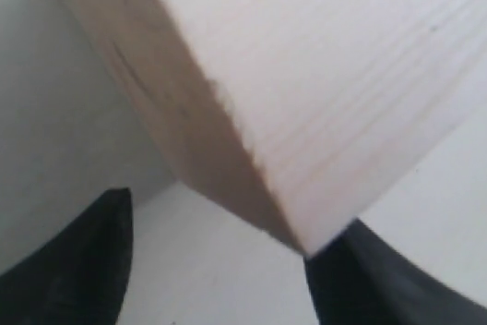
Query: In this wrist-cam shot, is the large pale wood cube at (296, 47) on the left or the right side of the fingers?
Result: Right
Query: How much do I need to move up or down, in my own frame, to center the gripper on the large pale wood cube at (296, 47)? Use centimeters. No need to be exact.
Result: 6 centimetres up
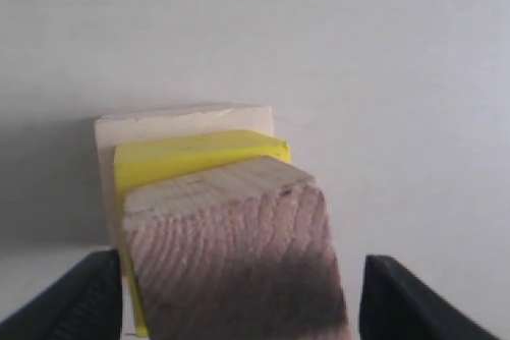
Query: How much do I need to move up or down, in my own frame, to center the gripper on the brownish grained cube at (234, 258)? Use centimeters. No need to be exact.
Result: 1 centimetre up
